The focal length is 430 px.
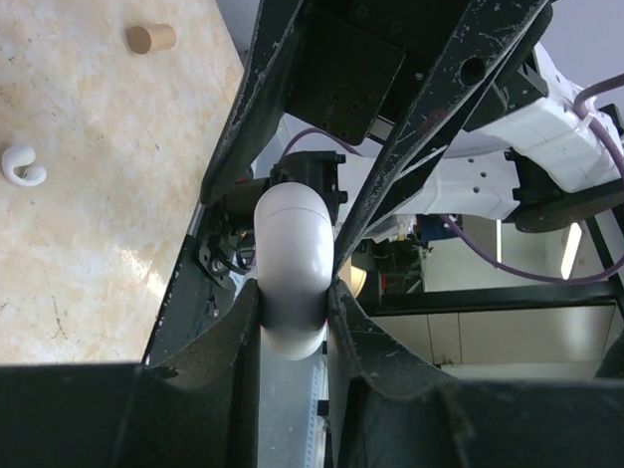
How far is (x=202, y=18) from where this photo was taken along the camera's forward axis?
53.9cm

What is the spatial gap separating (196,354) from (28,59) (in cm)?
29.8

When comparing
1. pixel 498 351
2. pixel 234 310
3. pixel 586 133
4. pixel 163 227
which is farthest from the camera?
pixel 498 351

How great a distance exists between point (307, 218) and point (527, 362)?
4758 mm

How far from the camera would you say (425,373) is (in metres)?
0.074

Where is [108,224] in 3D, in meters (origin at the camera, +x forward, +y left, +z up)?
(0.342, 0.165, 0.008)

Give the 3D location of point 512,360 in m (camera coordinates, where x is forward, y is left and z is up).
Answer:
(4.232, -1.945, -1.238)

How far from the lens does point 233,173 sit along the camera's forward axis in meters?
0.159

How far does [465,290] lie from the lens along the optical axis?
14.270ft

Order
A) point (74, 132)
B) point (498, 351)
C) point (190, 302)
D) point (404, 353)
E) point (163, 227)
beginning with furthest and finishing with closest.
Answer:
point (498, 351)
point (190, 302)
point (163, 227)
point (74, 132)
point (404, 353)

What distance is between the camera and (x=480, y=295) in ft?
13.997

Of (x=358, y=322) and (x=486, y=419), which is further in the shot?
(x=358, y=322)

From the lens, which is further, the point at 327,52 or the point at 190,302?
the point at 190,302

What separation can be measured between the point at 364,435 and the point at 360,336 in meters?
0.026

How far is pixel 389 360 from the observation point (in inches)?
3.16

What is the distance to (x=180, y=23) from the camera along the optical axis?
48.2cm

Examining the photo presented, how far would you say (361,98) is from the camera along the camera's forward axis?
0.187 meters

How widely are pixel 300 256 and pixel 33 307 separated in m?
0.230

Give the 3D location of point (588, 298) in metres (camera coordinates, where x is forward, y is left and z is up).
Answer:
(4.103, -2.601, -0.606)

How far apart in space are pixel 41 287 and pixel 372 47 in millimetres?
252

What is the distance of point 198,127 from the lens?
500 millimetres

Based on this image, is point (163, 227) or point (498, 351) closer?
point (163, 227)

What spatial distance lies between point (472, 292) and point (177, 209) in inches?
168.87
